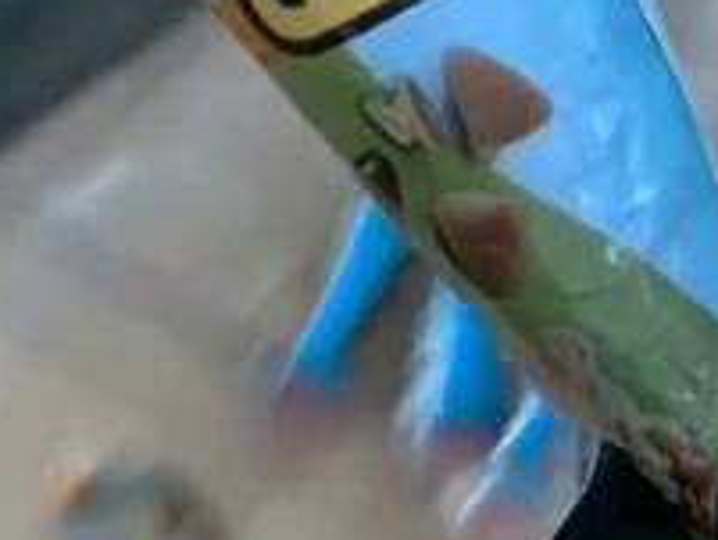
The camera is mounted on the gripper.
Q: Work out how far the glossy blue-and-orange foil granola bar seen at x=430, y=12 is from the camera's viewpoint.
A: around 8.3 centimeters
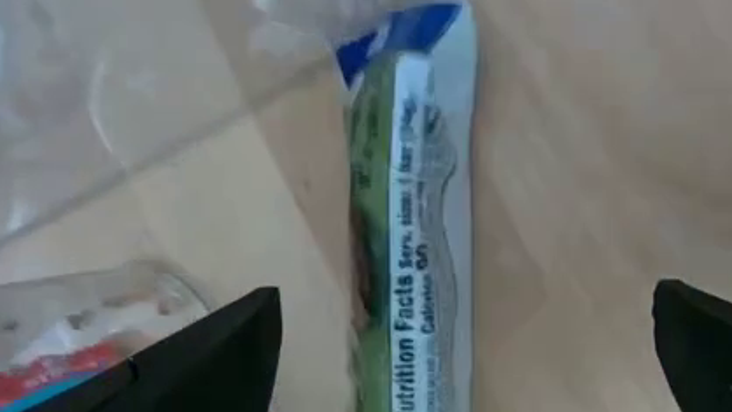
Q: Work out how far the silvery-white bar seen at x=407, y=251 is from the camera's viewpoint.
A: around 10.6 centimeters
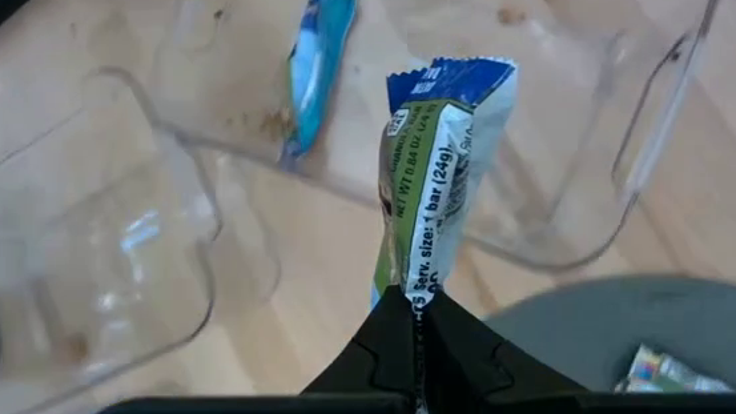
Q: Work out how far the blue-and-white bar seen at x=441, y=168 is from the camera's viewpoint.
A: around 9.8 centimeters
